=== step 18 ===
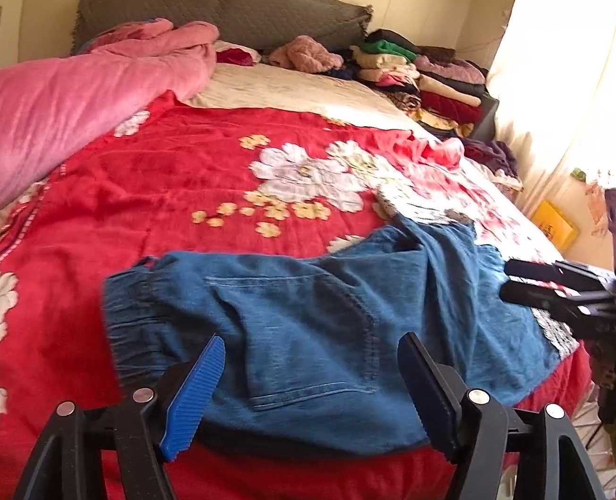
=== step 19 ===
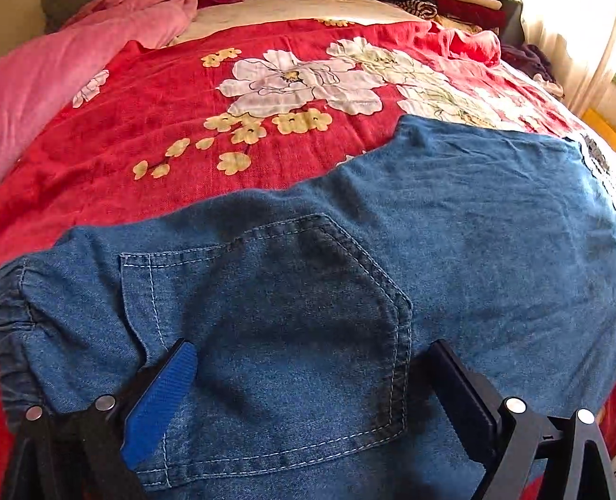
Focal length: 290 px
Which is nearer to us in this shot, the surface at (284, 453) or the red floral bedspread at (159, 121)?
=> The surface at (284, 453) is in front.
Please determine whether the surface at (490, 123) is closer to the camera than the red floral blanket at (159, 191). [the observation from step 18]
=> No
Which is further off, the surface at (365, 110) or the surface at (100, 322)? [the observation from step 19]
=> That would be the surface at (365, 110).
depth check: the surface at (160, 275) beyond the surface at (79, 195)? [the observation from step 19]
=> No
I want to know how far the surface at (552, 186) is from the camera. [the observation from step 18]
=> Estimated at 124.1 centimeters.
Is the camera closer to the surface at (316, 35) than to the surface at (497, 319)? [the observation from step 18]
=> No
